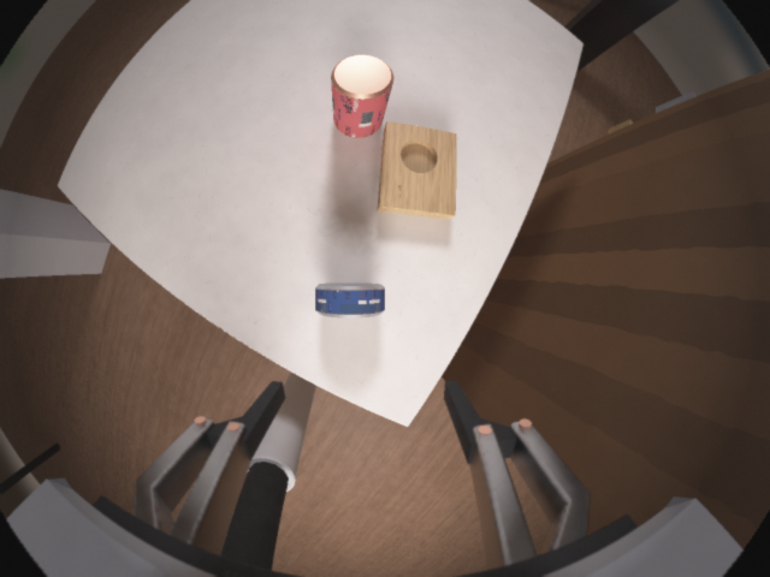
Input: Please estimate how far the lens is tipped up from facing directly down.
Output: 9°
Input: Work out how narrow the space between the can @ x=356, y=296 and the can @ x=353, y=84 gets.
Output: 211 mm
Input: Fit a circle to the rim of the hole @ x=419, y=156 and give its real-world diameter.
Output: 52 mm
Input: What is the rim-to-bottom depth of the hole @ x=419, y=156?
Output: 13 mm
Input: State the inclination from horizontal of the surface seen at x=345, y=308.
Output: 7°
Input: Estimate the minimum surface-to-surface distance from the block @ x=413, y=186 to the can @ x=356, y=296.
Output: 99 mm
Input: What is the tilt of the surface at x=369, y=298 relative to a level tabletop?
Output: 31°
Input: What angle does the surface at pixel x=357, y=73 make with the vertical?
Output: 90°
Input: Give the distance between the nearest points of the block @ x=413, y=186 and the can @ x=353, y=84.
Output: 7 mm
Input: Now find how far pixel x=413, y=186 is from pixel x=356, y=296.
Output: 168 mm
